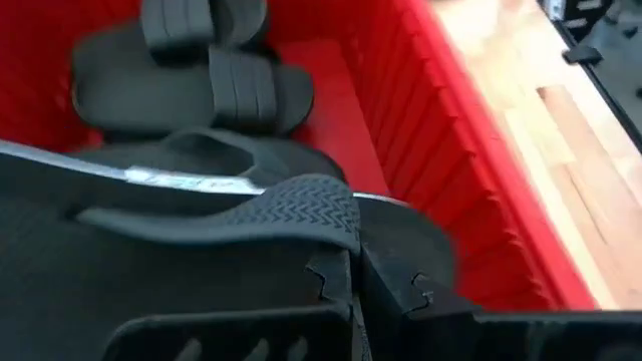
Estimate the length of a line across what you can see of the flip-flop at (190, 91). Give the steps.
Real span ≈ 28.7 cm
Opposite edges: (72, 92), (313, 90)
Apparent span = √((313 − 72)² + (92 − 90)²) = 241 px
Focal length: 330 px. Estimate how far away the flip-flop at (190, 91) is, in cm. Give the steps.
Distance from the camera = focal length × real span ÷ apparent span = 330 × 28.7 ÷ 241 = 39.3 cm
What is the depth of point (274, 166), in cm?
31.8
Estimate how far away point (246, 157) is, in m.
0.328
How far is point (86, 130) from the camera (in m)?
0.433
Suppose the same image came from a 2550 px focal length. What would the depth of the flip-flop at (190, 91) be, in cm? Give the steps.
Distance from the camera = focal length × real span ÷ apparent span = 2550 × 28.7 ÷ 241 = 303.7 cm
